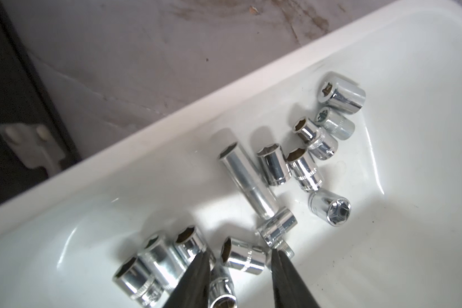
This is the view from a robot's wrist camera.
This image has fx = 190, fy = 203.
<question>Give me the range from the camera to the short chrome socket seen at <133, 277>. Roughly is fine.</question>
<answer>10 cm</answer>
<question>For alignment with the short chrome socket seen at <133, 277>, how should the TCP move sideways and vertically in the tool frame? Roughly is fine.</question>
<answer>6 cm to the left, 1 cm down</answer>
